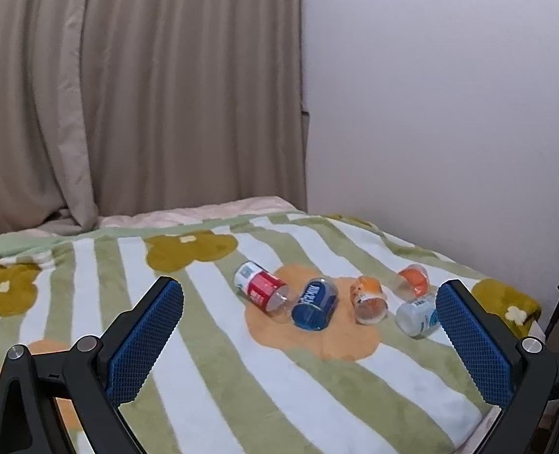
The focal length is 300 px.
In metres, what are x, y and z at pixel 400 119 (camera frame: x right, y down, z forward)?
(0.382, -0.340, 0.860)

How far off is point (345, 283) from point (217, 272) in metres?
0.281

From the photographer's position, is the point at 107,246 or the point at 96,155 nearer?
the point at 107,246

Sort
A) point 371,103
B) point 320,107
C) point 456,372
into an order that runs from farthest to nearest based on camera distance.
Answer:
1. point 320,107
2. point 371,103
3. point 456,372

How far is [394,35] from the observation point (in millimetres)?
788

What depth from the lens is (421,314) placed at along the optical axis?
0.435m

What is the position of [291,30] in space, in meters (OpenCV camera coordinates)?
(0.038, -0.898, 1.179)

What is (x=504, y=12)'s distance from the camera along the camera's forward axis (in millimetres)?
449

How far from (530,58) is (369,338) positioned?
0.728 m

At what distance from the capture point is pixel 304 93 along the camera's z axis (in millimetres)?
1269

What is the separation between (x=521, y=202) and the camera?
56.6 cm

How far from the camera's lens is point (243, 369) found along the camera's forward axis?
16.50 inches

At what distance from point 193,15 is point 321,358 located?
50.96 inches

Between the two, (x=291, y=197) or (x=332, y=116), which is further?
(x=291, y=197)

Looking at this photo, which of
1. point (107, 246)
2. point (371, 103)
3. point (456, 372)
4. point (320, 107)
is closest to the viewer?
point (456, 372)

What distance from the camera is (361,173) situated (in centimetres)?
106.7

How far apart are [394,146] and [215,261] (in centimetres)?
65.7

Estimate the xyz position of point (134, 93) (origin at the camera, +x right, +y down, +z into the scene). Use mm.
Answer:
(-601, -521, 1033)

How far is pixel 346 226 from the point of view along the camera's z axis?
0.821 m

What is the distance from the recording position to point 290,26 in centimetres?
117.1

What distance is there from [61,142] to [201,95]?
605 millimetres

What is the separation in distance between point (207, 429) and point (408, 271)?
1.630ft

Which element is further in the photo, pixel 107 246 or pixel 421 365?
pixel 107 246
